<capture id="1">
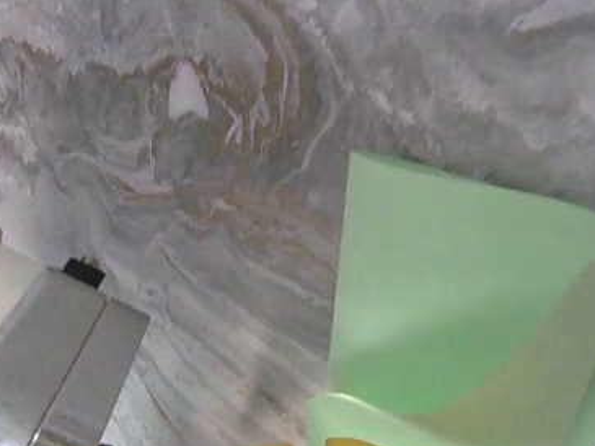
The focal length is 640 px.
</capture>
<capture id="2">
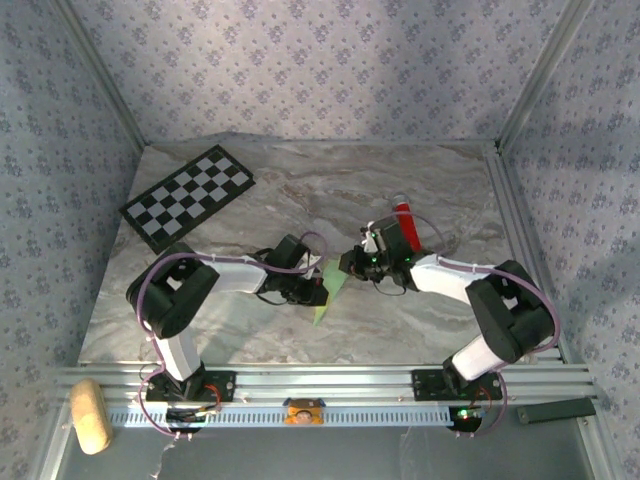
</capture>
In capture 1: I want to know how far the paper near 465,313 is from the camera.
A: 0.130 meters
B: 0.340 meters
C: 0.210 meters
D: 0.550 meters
A
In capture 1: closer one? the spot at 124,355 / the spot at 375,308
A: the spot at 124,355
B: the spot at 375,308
A
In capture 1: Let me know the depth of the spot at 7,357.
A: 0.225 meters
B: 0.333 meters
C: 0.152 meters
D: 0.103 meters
D
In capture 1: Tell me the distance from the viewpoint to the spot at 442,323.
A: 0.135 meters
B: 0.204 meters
A
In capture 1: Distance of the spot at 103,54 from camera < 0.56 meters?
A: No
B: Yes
B
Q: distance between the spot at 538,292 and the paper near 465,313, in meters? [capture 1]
0.017 meters
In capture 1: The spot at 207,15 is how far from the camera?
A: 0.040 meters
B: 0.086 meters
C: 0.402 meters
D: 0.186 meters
D
